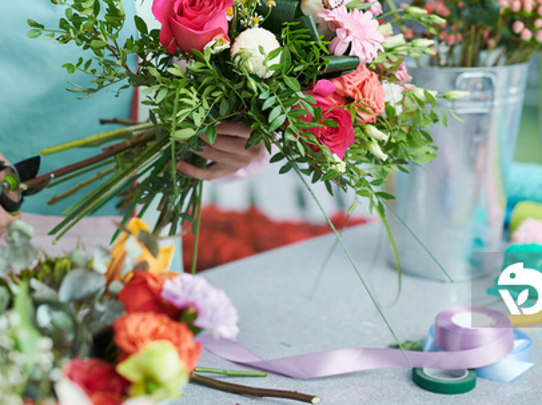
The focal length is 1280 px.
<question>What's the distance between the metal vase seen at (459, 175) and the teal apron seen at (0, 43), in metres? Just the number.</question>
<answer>0.52</answer>
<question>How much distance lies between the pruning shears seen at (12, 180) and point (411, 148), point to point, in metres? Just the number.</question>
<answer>0.38</answer>
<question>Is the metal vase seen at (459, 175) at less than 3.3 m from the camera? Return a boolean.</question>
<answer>true</answer>
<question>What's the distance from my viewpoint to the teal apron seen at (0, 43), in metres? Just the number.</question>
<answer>1.40</answer>
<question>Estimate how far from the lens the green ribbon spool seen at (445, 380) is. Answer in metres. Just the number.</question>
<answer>1.14</answer>
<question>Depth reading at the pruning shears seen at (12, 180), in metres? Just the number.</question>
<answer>1.23</answer>
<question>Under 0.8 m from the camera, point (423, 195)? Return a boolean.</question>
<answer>false</answer>
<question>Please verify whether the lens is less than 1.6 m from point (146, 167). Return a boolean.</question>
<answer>true</answer>
